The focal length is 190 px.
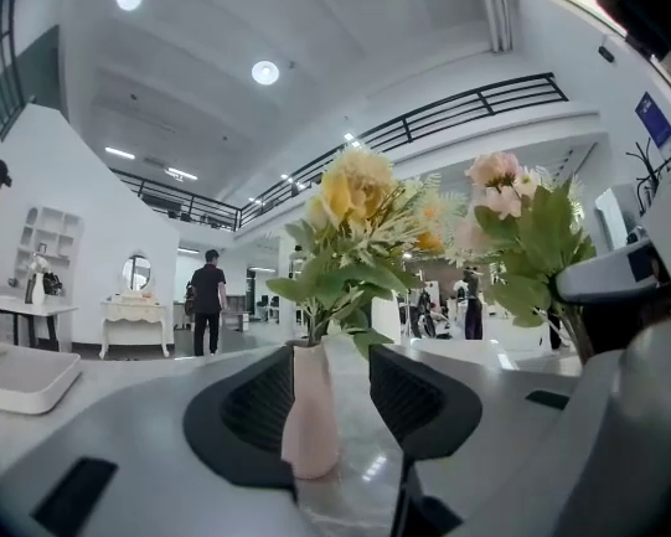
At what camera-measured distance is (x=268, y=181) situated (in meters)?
6.191

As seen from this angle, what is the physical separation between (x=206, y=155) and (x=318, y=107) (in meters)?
3.957

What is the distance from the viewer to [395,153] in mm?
2162

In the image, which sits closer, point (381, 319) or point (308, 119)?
point (381, 319)

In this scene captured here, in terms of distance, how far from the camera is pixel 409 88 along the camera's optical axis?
2.520m

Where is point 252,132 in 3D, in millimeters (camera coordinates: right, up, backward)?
(-2400, 3918, -4340)

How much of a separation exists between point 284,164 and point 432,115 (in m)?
4.737

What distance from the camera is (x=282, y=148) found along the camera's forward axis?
191.98 inches

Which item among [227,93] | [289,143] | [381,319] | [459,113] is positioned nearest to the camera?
[381,319]

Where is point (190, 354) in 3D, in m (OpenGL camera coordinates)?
(-2.036, -1.244, -2.142)

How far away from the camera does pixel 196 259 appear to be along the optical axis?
174.54 inches

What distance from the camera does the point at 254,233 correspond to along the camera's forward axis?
4.052 meters

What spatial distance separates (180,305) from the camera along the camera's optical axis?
3812mm

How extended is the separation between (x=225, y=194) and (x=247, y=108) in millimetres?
3636

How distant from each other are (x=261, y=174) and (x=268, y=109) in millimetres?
2315

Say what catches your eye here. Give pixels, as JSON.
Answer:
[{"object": "pale pink vase", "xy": [309, 418]}]

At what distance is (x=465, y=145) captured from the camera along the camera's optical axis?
67.50 inches
